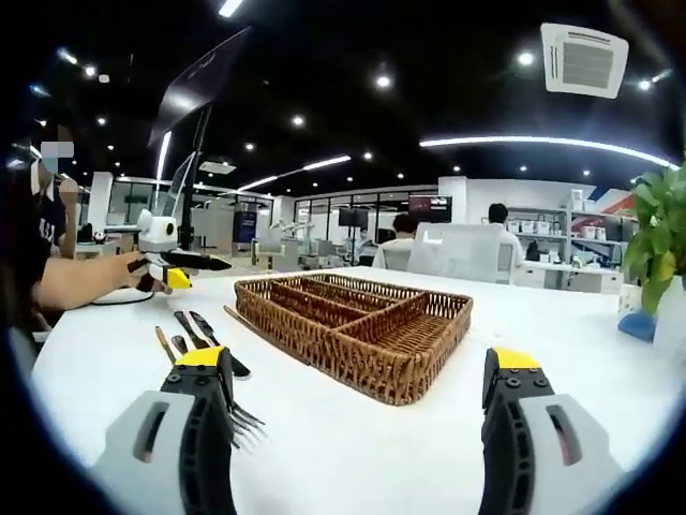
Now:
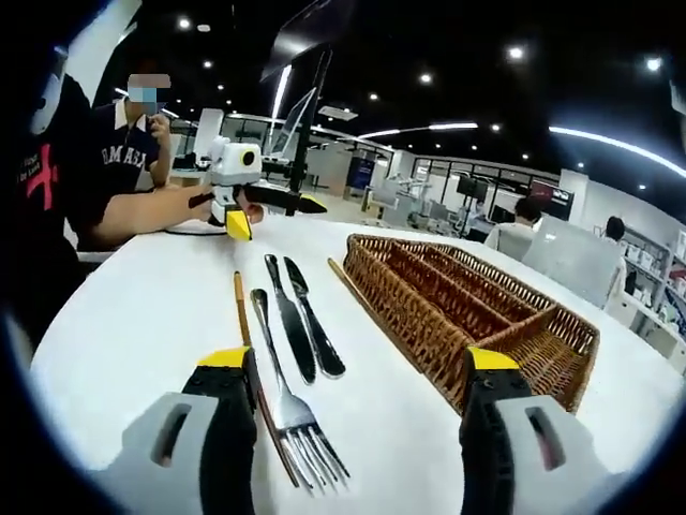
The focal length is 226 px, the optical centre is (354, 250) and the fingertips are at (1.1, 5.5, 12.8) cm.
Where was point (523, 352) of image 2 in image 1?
[399, 334]
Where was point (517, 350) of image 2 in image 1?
[392, 334]
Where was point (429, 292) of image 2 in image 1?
[307, 311]
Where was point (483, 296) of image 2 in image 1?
[355, 304]
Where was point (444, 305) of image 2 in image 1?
[319, 317]
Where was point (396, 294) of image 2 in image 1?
[279, 318]
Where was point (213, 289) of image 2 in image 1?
[143, 341]
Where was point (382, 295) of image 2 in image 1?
[268, 321]
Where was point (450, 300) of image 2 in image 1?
[323, 312]
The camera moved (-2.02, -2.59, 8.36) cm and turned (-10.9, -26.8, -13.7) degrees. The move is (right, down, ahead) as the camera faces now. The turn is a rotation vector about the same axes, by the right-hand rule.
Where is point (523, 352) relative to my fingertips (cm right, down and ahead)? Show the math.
In image 1: (399, 334)
Lens distortion: too large to triangulate
Depth by eye ≈ 18.9 cm
Right of the camera ≈ 19.8 cm
Down from the camera ≈ 12.0 cm
From the fingertips = (right, down, depth) − fingertips = (19.8, 12.0, 18.9) − (1.1, 5.5, 12.8) = (18.7, 6.5, 6.1) cm
Would the fingertips close on that exact spot? no
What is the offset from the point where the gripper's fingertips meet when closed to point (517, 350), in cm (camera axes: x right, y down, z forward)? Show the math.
In image 1: (392, 334)
Lens distortion: too large to triangulate
Depth by eye ≈ 19.2 cm
Right of the camera ≈ 18.8 cm
Down from the camera ≈ 11.6 cm
From the fingertips = (right, down, depth) − fingertips = (18.8, 11.6, 19.2) − (1.1, 5.5, 12.8) = (17.7, 6.1, 6.4) cm
Would the fingertips close on that exact spot? no
